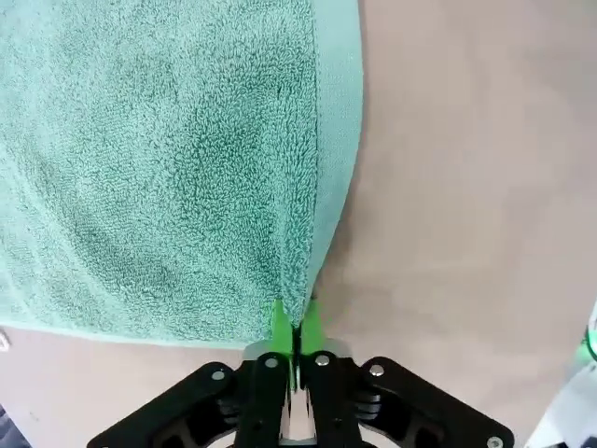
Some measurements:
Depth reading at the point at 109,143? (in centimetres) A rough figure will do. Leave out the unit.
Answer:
14
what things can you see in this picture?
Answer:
a teal cloth held by a black gripper with green fingertips, a beige surface under it, and bits of other objects at the edges.
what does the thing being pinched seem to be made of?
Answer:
fluffy terry fabric
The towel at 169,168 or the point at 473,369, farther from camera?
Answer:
point at 473,369
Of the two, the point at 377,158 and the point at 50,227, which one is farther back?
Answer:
point at 50,227
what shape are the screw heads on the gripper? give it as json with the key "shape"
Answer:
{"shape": "round"}
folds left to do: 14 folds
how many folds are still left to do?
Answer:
14 folds
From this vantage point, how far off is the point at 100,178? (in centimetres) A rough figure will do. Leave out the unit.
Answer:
14
